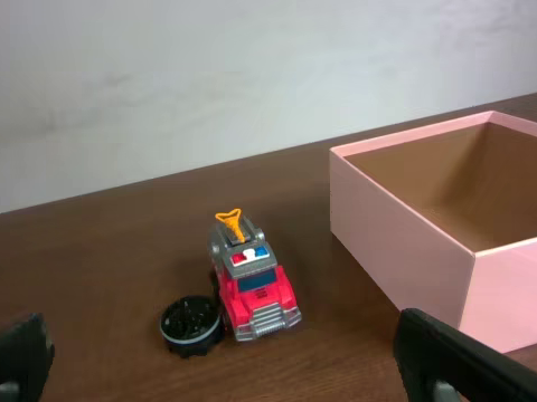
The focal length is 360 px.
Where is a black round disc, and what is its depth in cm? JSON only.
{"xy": [189, 325], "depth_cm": 30.3}
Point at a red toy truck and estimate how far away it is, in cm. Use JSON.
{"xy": [248, 284], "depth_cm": 28.6}
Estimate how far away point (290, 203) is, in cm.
48.3
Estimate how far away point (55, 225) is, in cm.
53.6
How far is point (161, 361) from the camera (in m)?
0.298
